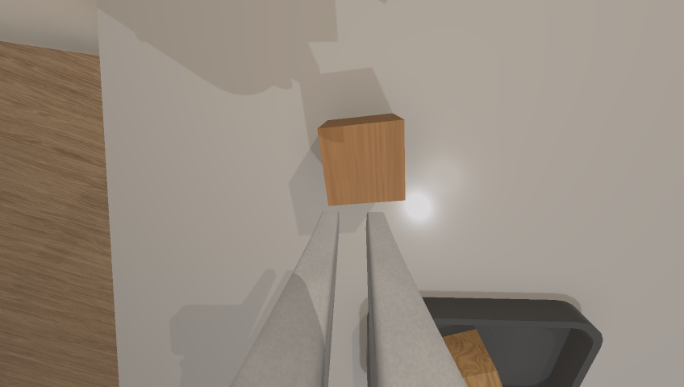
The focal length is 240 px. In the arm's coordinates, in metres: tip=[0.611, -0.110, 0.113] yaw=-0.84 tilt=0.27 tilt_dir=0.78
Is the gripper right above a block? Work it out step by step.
Block: at (363, 159)
Where the gripper would land: (354, 181)
Error right in the image ≈ 0.006 m
Error up in the image ≈ 0.014 m
Image right, in the arm's axes = (cos(yaw), sin(yaw)) = (cos(-0.84), sin(-0.84)) = (0.667, -0.745)
Image up, in the arm's axes = (-sin(yaw), cos(yaw)) = (0.745, 0.667)
Move = error right × image right + error up × image up = 0.006 × (0.667, -0.745) + 0.014 × (0.745, 0.667) = (0.014, 0.005) m
New position = tip + move = (0.611, -0.110) + (0.014, 0.005) = (0.625, -0.105) m
Length of the move = √(0.014² + 0.005²) = 0.015 m
Lined up (within 0.02 m)? 0.015 < 0.02, so yes
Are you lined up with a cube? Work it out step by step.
Cube: at (473, 359)
Where the gripper would land: (354, 181)
Error right in the image ≈ 0.117 m
Error up in the image ≈ -0.184 m
Image right, in the arm's axes = (cos(yaw), sin(yaw)) = (cos(-0.84), sin(-0.84)) = (0.667, -0.745)
Image up, in the arm's axes = (-sin(yaw), cos(yaw)) = (0.745, 0.667)
Move = error right × image right + error up × image up = 0.117 × (0.667, -0.745) + (-0.184) × (0.745, 0.667) = (-0.059, -0.210) m
New position = tip + move = (0.611, -0.110) + (-0.059, -0.210) = (0.552, -0.320) m
Length of the move = √((-0.059)² + (-0.210)²) = 0.218 m
Lined up (within 0.02 m)? 0.218 ≥ 0.02, so no
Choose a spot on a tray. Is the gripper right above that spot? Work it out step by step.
Tray: at (522, 345)
Where the gripper would land: (354, 181)
Error right in the image ≈ 0.182 m
Error up in the image ≈ -0.198 m
Image right, in the arm's axes = (cos(yaw), sin(yaw)) = (cos(-0.84), sin(-0.84)) = (0.667, -0.745)
Image up, in the arm's axes = (-sin(yaw), cos(yaw)) = (0.745, 0.667)
Move = error right × image right + error up × image up = 0.182 × (0.667, -0.745) + (-0.198) × (0.745, 0.667) = (-0.026, -0.268) m
New position = tip + move = (0.611, -0.110) + (-0.026, -0.268) = (0.585, -0.378) m
Length of the move = √((-0.026)² + (-0.268)²) = 0.269 m
Lined up (within 0.02 m)? 0.269 ≥ 0.02, so no
